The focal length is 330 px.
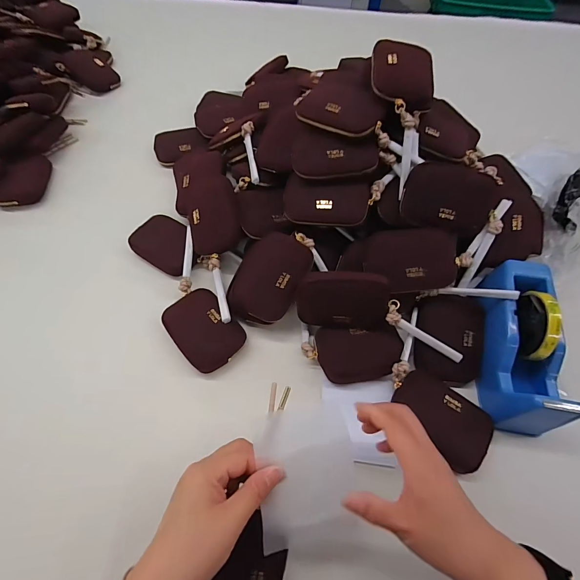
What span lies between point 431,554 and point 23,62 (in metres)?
1.080

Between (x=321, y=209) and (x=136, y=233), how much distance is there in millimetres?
305

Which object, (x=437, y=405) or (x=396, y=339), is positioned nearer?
(x=437, y=405)

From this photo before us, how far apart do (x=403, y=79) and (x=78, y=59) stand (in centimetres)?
79.6

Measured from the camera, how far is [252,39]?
925 mm

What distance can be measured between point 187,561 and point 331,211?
0.395 m

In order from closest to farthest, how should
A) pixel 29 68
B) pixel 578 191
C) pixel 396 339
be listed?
1. pixel 396 339
2. pixel 578 191
3. pixel 29 68

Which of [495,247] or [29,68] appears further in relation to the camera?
[29,68]

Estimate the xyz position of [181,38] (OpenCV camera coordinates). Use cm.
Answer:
(-30.4, -70.7, 92.7)

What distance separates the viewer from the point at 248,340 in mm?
464

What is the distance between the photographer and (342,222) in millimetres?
458

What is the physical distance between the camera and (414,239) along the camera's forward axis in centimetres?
45.4

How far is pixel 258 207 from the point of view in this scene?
0.504 metres

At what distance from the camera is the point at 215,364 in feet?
1.425

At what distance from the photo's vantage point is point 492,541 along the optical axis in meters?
0.248

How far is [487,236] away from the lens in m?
0.443

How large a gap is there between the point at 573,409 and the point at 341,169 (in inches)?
15.04

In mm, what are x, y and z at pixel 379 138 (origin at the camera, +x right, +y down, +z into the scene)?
(119, -201, 439)

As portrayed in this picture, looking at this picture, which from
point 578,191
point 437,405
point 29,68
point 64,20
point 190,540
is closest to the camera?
point 190,540

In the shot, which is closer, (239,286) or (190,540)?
(190,540)

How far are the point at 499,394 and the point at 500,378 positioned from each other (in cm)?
2.0

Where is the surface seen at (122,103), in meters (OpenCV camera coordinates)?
(-0.395, -0.440, 0.778)

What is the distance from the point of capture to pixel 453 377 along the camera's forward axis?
0.426m
